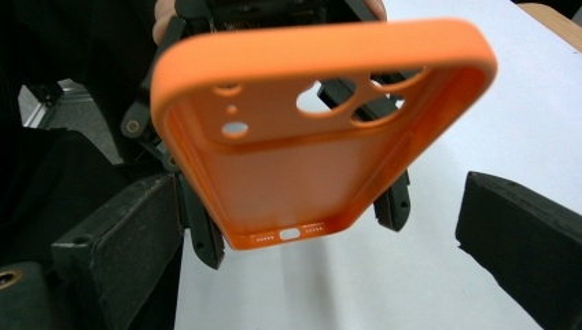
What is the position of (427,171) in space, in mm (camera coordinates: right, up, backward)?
(126, -6, -273)

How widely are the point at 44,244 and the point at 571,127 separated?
49.5 cm

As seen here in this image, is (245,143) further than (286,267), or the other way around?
(286,267)

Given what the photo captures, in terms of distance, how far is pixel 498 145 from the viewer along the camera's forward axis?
0.293m

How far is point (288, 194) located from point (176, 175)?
4.8 cm

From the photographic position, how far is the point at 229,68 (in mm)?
53

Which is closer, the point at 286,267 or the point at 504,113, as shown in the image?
the point at 286,267

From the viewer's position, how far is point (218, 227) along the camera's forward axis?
0.437ft

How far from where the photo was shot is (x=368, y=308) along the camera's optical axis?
7.86 inches

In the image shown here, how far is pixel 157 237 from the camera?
0.081m

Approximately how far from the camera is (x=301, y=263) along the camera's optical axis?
0.720ft

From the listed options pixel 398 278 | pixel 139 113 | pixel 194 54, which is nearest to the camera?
pixel 194 54

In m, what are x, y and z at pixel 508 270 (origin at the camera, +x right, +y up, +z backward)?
(0.056, -0.027, -0.076)

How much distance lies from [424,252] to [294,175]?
164mm

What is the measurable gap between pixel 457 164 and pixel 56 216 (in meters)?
0.352

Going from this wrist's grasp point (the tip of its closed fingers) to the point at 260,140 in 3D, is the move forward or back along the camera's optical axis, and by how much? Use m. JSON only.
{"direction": "back", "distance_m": 0.025}

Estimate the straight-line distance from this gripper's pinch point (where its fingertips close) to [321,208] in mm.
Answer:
37

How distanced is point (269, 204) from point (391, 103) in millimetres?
67

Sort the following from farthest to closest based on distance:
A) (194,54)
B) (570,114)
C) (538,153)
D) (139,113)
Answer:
(570,114), (538,153), (139,113), (194,54)

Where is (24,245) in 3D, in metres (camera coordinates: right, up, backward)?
(-0.199, -0.060, -0.222)

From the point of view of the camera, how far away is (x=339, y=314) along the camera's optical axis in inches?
7.79

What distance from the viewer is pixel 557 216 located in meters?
0.066

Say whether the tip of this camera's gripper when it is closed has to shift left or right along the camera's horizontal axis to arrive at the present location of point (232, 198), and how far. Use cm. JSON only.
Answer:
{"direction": "left", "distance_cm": 3.2}

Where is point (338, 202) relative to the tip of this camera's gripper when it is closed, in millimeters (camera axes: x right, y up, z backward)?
(14, -12, -31)

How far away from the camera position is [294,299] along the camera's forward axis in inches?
8.03

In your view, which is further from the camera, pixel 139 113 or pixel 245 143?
pixel 139 113

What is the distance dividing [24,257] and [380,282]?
0.840 feet
